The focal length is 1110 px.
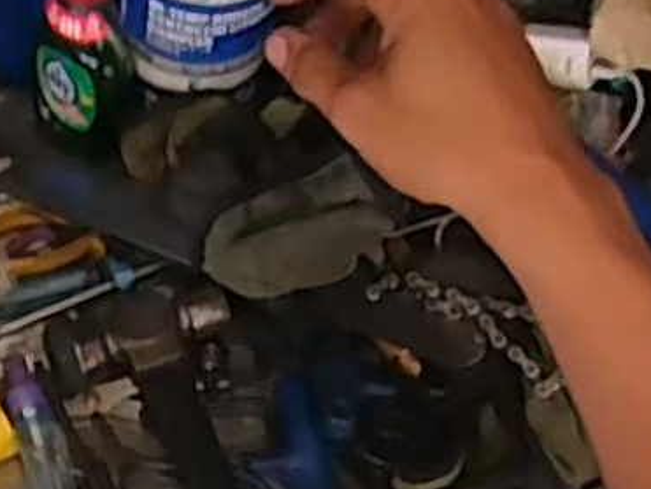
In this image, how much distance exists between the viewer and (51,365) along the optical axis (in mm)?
639

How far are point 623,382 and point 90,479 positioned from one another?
0.31m

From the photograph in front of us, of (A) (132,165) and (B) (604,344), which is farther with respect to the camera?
(A) (132,165)

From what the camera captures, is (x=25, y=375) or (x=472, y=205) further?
(x=25, y=375)

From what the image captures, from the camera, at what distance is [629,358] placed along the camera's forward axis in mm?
407

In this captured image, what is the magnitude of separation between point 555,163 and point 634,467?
113 millimetres

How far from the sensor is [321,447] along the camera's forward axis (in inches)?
24.90

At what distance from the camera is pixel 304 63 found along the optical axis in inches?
18.39

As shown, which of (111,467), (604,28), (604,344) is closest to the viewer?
(604,344)

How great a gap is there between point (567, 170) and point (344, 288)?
26.2cm

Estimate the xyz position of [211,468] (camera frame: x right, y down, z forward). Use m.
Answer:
(-0.063, 0.125, 0.606)

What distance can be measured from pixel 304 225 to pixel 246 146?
9.4cm

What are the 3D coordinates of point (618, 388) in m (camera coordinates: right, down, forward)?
(0.102, 0.052, 0.412)

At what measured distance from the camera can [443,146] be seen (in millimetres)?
425

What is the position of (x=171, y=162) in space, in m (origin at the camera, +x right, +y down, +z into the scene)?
(-0.096, -0.051, 0.688)

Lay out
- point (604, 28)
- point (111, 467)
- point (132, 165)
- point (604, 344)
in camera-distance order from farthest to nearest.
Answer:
point (604, 28) > point (132, 165) > point (111, 467) > point (604, 344)

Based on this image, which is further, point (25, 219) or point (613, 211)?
point (25, 219)

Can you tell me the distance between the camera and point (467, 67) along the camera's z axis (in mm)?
422

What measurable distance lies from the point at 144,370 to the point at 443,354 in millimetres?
173

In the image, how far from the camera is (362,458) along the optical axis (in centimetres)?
62.0

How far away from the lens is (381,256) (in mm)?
676

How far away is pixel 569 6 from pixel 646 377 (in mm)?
454

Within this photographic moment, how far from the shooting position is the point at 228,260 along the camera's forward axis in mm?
644
